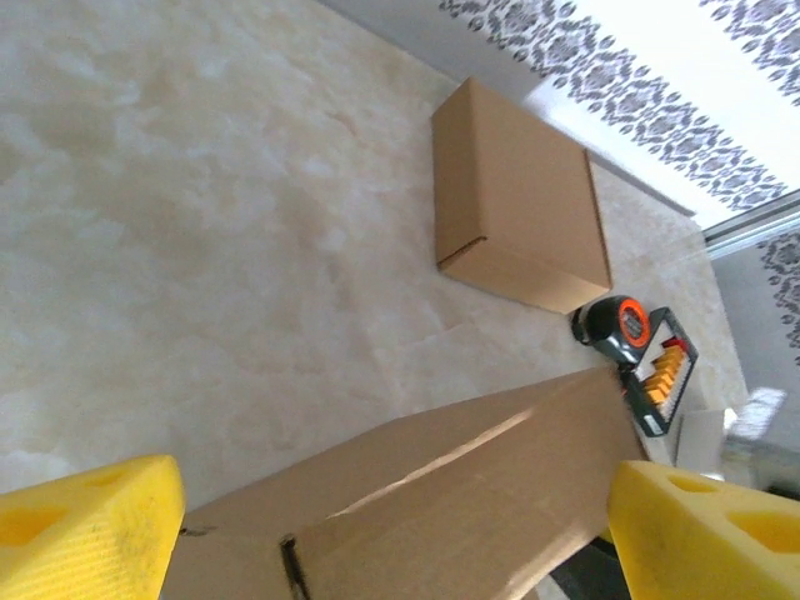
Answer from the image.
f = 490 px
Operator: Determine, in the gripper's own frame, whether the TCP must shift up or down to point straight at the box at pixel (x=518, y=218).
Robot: For pointing at the box at pixel (x=518, y=218), the required vertical shift in the end effector's frame is down.
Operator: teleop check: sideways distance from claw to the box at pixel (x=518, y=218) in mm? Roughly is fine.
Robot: Taken left-right from the claw, the box at pixel (x=518, y=218) is located 92 millimetres right.
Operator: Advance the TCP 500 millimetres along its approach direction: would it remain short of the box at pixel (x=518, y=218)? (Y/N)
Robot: N
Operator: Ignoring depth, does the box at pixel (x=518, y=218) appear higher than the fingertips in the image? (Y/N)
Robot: Y.
